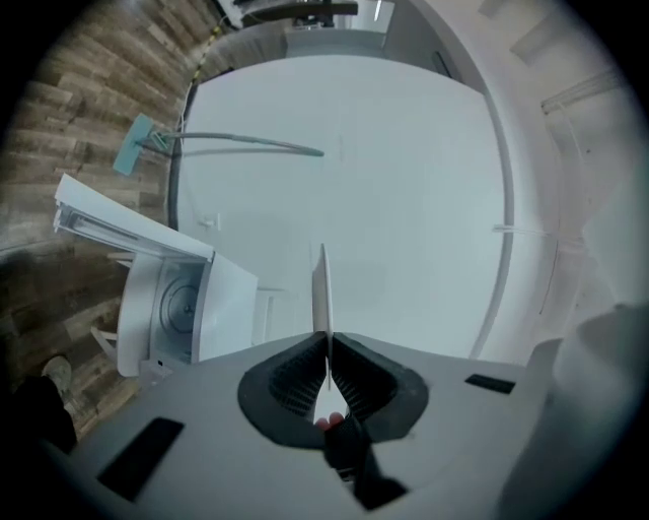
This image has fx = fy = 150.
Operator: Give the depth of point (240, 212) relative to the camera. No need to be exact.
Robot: Its depth is about 26 in.
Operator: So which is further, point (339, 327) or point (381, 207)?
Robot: Point (339, 327), it's more distant.
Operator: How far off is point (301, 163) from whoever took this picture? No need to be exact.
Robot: Close to 24 in.
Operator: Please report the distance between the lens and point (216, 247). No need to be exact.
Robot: Depth: 27 in.
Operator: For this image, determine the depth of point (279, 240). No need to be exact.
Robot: Its depth is about 26 in.
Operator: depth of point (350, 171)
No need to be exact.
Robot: Estimated at 24 in.
